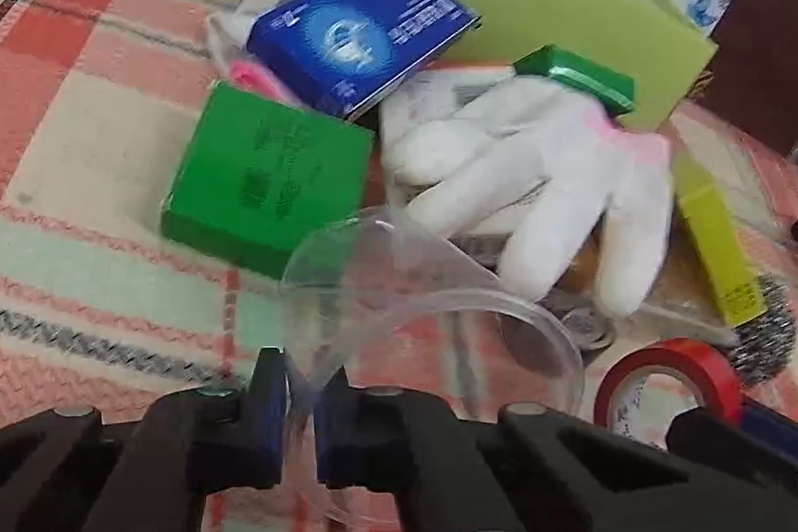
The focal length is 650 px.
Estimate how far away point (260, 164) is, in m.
0.215
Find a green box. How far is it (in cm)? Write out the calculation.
Position in the image: (268, 173)
Edge pixels: (240, 265), (296, 109)
Span in pixels = √((296 − 240)² + (265 − 109)²) = 166 px
True span ≈ 5.8 cm
Depth = focal length × true span ÷ span in pixels = 650 × 5.8 ÷ 166 = 22.7 cm
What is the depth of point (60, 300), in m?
0.177
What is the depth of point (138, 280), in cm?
19.4
